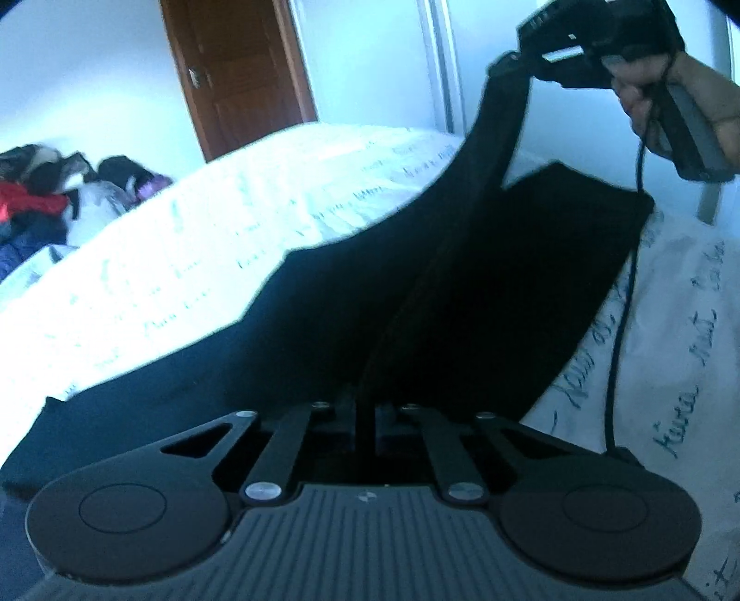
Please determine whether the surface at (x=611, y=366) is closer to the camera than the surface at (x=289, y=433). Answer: no
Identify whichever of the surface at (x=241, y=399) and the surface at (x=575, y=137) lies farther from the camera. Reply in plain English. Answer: The surface at (x=575, y=137) is further.
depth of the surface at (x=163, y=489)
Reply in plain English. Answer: Close to 5.5 cm.
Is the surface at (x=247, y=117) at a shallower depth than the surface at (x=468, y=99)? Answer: no
